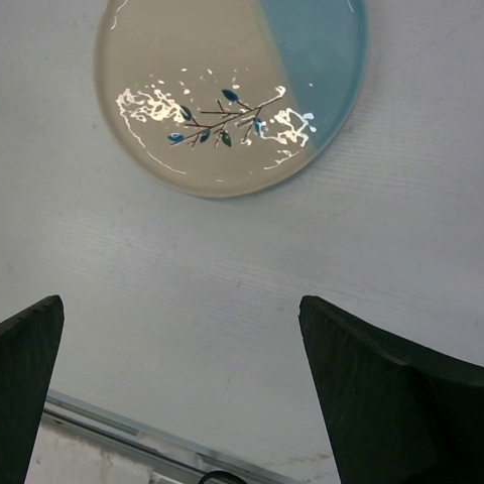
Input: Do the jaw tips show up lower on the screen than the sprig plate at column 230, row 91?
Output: yes
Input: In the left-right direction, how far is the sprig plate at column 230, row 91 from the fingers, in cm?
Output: right 4.0 centimeters
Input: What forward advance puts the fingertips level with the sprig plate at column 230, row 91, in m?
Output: 0.212 meters
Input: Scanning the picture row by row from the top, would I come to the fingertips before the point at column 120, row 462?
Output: yes
